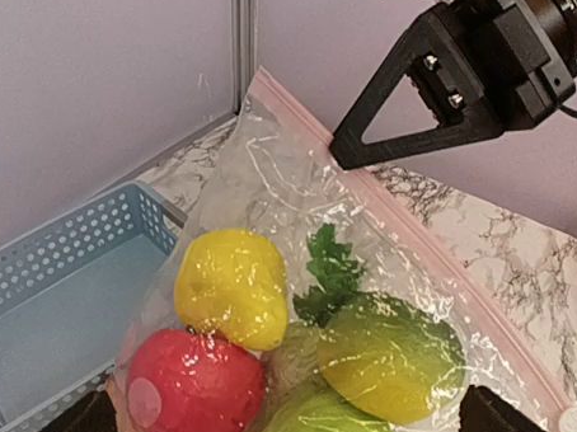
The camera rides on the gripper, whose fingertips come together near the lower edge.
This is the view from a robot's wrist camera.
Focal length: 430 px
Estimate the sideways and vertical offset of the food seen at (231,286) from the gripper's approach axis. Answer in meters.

Left 0.027 meters / down 0.040 meters

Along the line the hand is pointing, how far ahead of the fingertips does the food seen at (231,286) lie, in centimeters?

11.0 centimeters

